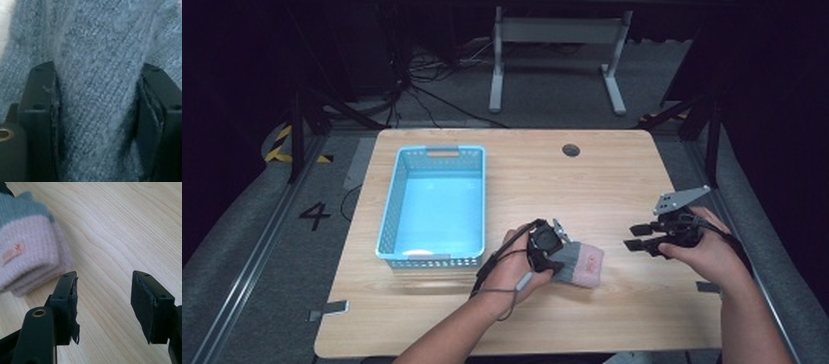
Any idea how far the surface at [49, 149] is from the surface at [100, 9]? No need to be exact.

approximately 4 centimeters

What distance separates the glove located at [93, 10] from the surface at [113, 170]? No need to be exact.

approximately 5 centimeters

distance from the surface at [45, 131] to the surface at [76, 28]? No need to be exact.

approximately 3 centimeters

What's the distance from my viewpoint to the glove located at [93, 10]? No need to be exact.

approximately 9 centimeters

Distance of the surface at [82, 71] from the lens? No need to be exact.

approximately 9 centimeters

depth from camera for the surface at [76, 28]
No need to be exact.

approximately 9 centimeters

